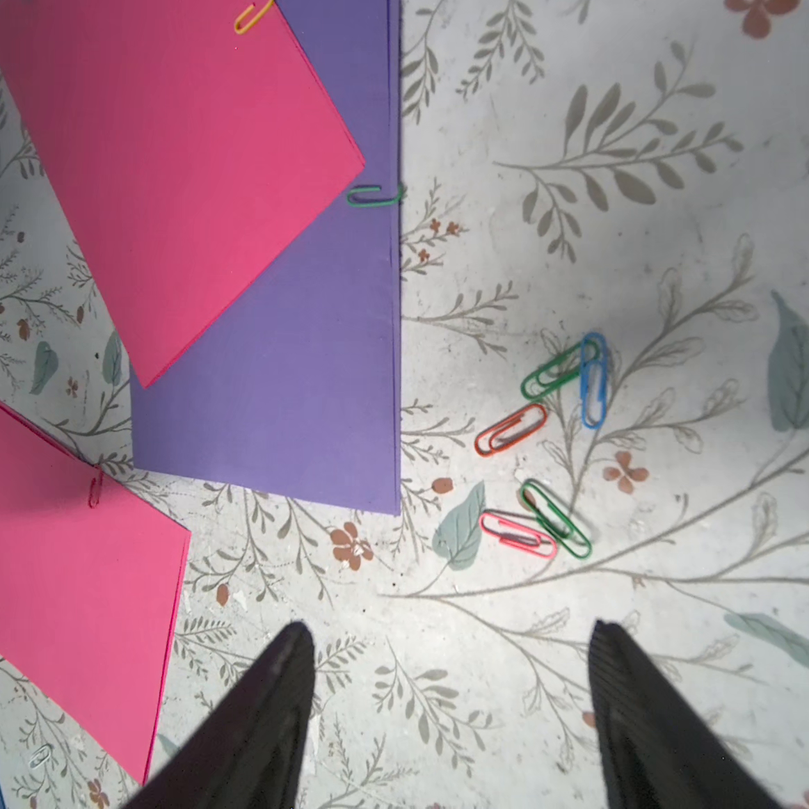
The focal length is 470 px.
### Quick check: the pink sheet @ (x=156, y=156) or the green paperclip @ (x=374, y=194), which is closer to the claw?
1. the pink sheet
2. the green paperclip
2. the green paperclip

### If the hand keeps moving straight where it points, how far until the fingertips are level with the yellow paperclip @ (x=259, y=14)?
1. 0.156 metres
2. 0.439 metres
3. 0.262 metres
1. 0.156 metres

### Relative to my fingertips, how far to the side is the yellow paperclip @ (x=259, y=14)?
1. 0.078 metres right
2. 0.078 metres left
2. 0.078 metres left

### Vertical offset of the yellow paperclip @ (x=259, y=14) w.r.t. gripper axis, gripper frame.
1. 0.126 metres down
2. 0.126 metres up
2. 0.126 metres up

